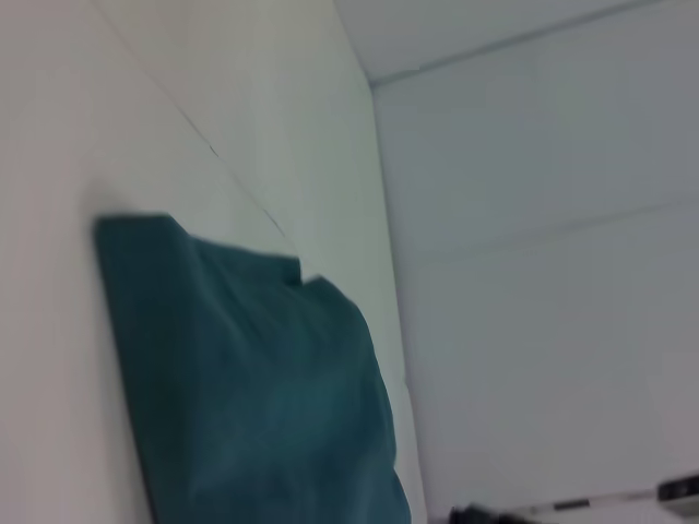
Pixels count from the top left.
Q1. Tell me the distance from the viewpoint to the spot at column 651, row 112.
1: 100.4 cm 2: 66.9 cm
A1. 1

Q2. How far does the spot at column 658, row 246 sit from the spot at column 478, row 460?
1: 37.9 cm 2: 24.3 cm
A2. 1

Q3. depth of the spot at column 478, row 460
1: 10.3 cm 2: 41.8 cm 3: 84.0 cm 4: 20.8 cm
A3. 3

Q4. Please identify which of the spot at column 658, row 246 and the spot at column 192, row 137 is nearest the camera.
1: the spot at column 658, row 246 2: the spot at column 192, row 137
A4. 2

